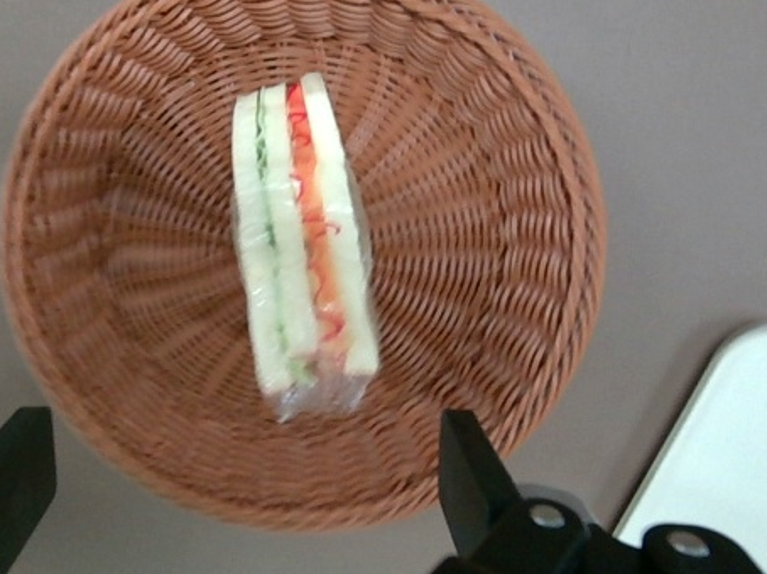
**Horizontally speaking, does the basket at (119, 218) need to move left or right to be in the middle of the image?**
right

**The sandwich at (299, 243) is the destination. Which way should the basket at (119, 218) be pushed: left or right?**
right

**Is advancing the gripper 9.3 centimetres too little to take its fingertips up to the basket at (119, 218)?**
yes

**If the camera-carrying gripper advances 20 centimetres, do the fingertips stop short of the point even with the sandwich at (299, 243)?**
no

